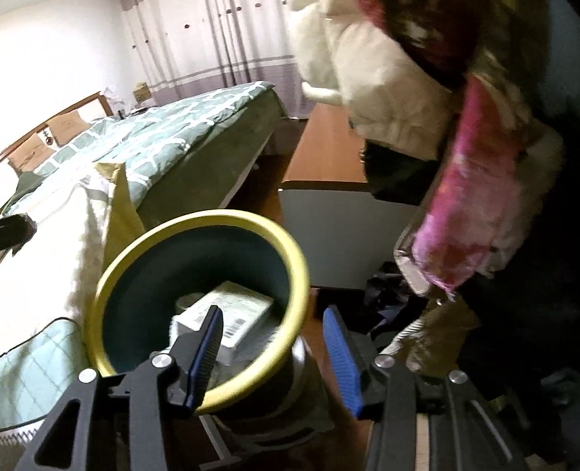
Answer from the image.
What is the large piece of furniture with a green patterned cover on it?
A bed.

In this picture, how far from the camera is the spot at [368, 196]?
Maybe 0.56m.

What's farther from the viewpoint: the bin near [200, 222] or the spot at [273, 129]?
That would be the spot at [273, 129].

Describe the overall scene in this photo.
This is a bedroom with a bed under a green patterned cover and a pale curtain behind it. In front is a round, dark-lined container with a yellow rim and a white box-like item inside, with dark gripper fingers at the bottom of the view. Assorted fabrics, including a pink one, hang on the right near a low piece of furniture with a brown top.

Tell me the distance between the spot at [227, 132] and the bin near [200, 222].
1.08m or so.

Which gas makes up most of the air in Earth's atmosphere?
Nitrogen.

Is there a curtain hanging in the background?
Yes, a pale curtain hangs behind the bed.

